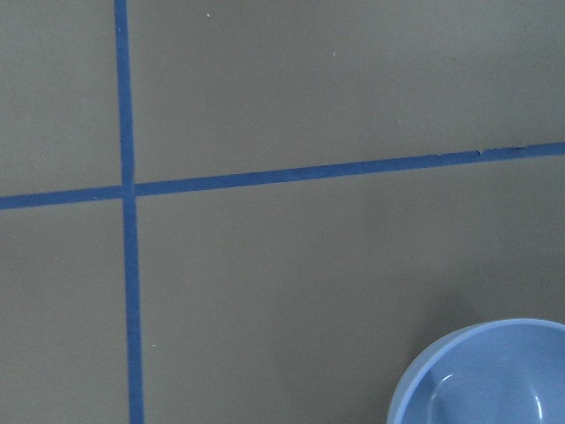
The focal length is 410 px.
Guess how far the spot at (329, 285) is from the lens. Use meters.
0.298 meters
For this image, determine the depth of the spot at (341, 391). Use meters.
0.288 meters
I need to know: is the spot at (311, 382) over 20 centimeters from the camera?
yes
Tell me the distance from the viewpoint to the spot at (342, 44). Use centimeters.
32.2 centimeters
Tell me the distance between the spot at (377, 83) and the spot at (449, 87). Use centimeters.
5.7 centimeters
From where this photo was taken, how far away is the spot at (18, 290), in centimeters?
29.3 centimeters
